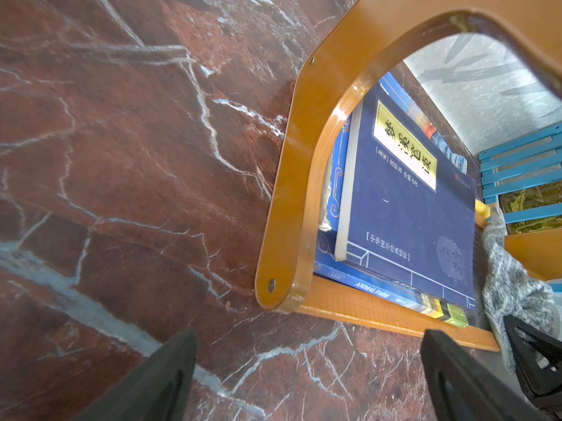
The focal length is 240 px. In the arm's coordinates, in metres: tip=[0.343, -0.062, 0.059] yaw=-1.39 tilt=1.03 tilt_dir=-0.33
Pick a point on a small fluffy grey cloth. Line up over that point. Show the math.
Small fluffy grey cloth: at (519, 295)
Spot straight below the gripper: (252, 333)
Gap right in the image: about 0.385 m
Gap up in the image: about 0.027 m
Image right, in the arm's axes = (cos(yaw), sin(yaw)) = (cos(-1.39), sin(-1.39)) = (0.180, -0.984)
Image up, in the arm's axes = (-sin(yaw), cos(yaw)) = (0.984, 0.180)
Move = gap right * image right + gap up * image up = 0.385 * (0.180, -0.984) + 0.027 * (0.984, 0.180) = (0.096, -0.374) m
New position = tip + move = (0.343, -0.062) + (0.096, -0.374) = (0.439, -0.436) m
Length of the move = sqrt(0.096^2 + (-0.374)^2) = 0.386 m
Lined up already (within 0.02 m)? 0.386 >= 0.02, so no
